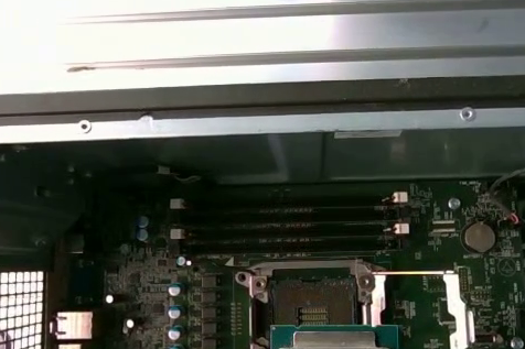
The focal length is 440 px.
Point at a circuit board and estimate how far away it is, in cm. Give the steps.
Position in the image: (179, 247)
Edges: (106, 315), (524, 312)
Apparent size = sqrt((524 - 106)**2 + (315 - 312)**2) = 418 px
Actual size ~ 28.0 cm
Distance from the camera = focal length * actual size / apparent size = 440 * 28.0 / 418 = 29.5 cm
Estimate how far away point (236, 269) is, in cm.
29.9
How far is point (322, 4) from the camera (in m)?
0.34
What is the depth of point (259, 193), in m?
0.30
